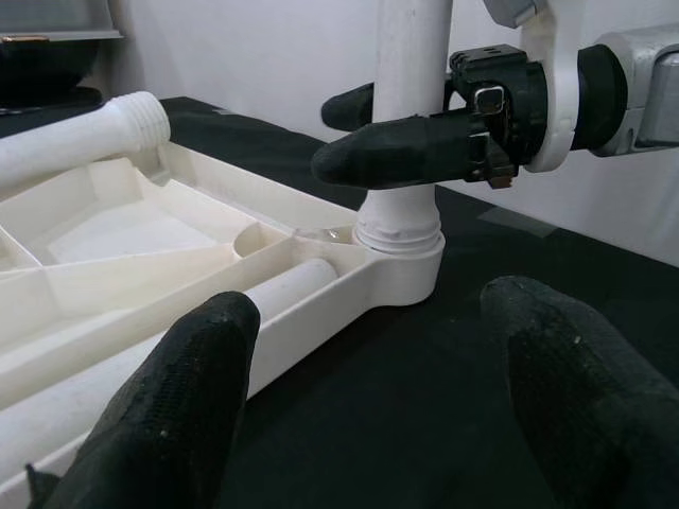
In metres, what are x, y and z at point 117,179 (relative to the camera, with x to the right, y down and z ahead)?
(-0.203, -0.068, 0.391)

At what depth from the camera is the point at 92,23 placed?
0.856 m

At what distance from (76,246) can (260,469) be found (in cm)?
24.4

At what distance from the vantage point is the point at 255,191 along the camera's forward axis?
38.8 cm

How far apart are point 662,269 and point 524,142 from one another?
237mm

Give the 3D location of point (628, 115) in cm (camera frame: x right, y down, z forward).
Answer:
(13.0, -6.3, 19.5)

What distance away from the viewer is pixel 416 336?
26.6 cm

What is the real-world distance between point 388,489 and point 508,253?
233mm

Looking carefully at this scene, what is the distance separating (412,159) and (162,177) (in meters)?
0.316

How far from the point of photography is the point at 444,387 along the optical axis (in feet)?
0.765

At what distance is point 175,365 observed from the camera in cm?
6.9

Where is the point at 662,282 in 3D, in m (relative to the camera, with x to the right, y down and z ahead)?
(0.245, 0.021, 0.329)

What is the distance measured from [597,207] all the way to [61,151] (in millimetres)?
466

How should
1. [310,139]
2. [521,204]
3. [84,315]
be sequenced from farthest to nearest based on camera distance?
[310,139]
[521,204]
[84,315]

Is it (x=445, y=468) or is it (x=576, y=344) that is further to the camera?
(x=445, y=468)

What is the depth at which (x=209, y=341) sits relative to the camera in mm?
76

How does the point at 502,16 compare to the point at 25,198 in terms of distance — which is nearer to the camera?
the point at 502,16

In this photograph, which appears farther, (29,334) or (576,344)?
(29,334)

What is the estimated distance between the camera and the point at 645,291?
0.318 m

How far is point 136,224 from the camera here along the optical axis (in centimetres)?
37.3

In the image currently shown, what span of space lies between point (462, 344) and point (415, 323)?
0.032 metres

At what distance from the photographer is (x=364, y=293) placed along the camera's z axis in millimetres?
272

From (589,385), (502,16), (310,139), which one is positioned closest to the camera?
(589,385)
